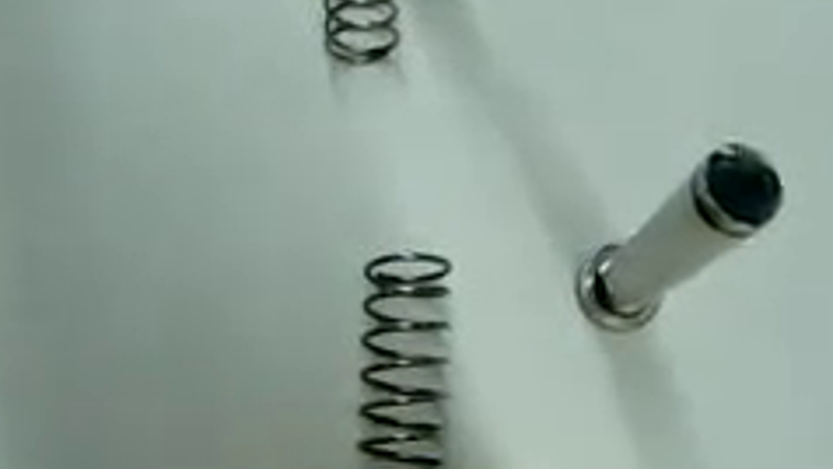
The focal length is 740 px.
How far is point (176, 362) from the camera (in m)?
0.13
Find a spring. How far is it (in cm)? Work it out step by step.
Location: (407, 306)
Edges: (363, 400), (447, 401)
Size in pixels = sqrt((447 - 363)**2 + (401 - 400)**2) = 84 px
Actual size ~ 1.5 cm
Distance = focal length * actual size / size in pixels = 740 * 1.5 / 84 = 13.2 cm
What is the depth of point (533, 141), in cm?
14.8
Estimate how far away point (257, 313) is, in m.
0.14
